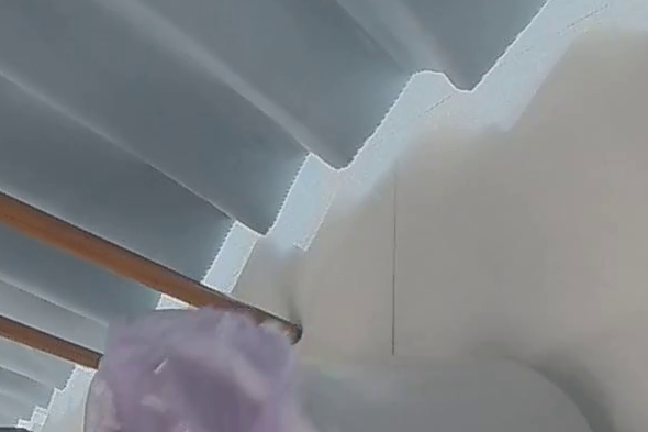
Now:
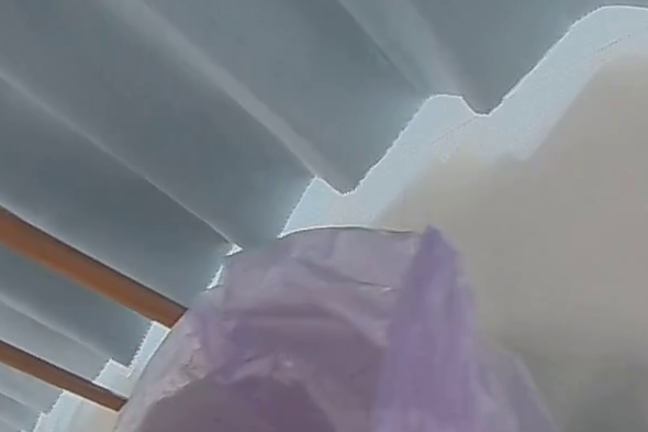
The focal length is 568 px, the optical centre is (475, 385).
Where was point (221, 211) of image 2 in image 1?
[222, 190]
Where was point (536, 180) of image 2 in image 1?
[515, 151]
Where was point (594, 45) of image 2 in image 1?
[567, 19]
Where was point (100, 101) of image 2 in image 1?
[104, 94]
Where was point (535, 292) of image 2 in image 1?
[515, 256]
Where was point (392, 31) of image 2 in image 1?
[376, 15]
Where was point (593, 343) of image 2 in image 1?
[566, 300]
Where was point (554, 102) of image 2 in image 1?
[530, 76]
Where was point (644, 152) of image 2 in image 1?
[611, 123]
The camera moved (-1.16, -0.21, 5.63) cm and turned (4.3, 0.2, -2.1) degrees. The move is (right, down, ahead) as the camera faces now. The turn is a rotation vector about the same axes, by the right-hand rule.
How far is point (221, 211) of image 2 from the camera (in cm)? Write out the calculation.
Same point in image 1: (222, 190)
Lens distortion: too large to triangulate
Estimated depth ≈ 67.4 cm
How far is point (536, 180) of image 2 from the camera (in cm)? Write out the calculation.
Same point in image 1: (515, 151)
Lens distortion: too large to triangulate
Estimated depth ≈ 53.0 cm
